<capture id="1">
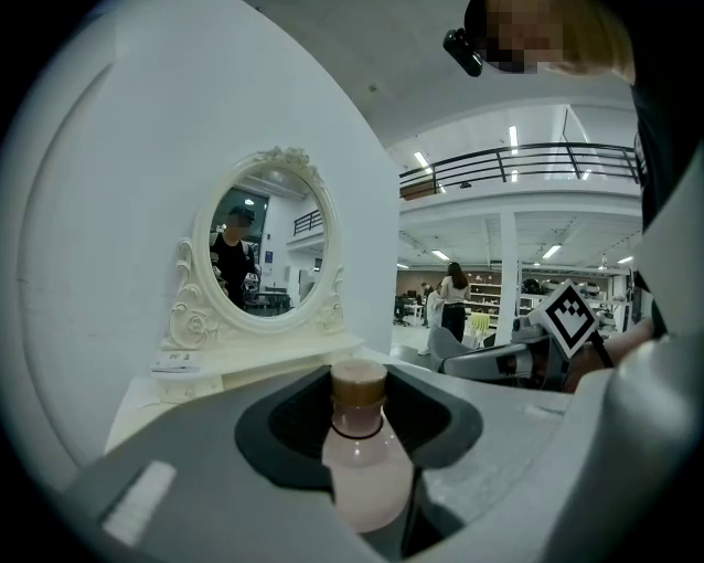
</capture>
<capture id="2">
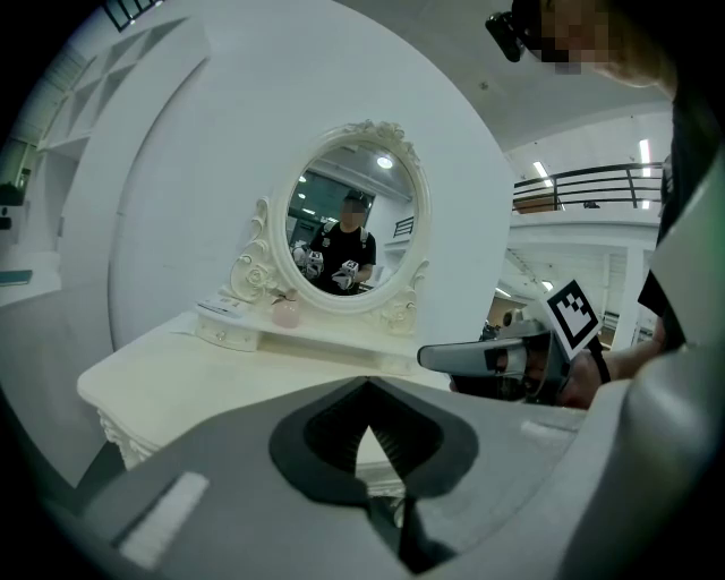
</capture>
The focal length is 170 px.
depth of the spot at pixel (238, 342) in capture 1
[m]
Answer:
0.46m
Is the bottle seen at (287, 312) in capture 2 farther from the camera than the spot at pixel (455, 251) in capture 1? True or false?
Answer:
false
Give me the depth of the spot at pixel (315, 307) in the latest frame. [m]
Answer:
0.53m
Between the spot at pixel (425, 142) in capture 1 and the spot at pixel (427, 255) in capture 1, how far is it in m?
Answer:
2.94m
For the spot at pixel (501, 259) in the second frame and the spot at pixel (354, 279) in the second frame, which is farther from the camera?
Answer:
the spot at pixel (501, 259) in the second frame
